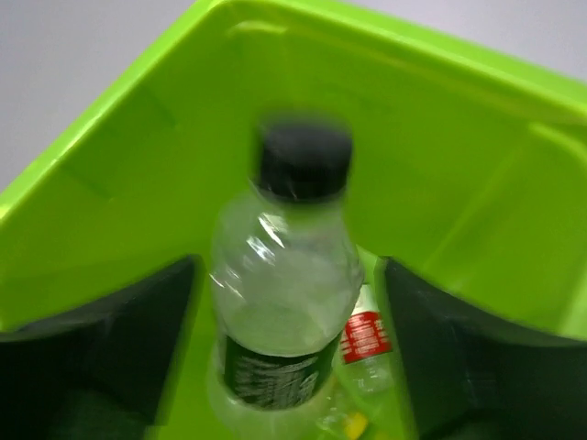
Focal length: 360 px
Give me the depth of the red-labelled bottle @ x=365, y=337. No need to be exact. Say it as you would aloud.
Answer:
Forty-four centimetres
Which is nearer to the camera, would you say: the bin floor @ x=476, y=210 or the dark label @ x=273, y=378?
Answer:
The dark label
Which is nearer to the camera, would you say: the surface at x=202, y=75 or the surface at x=282, y=228?
Answer:
The surface at x=282, y=228
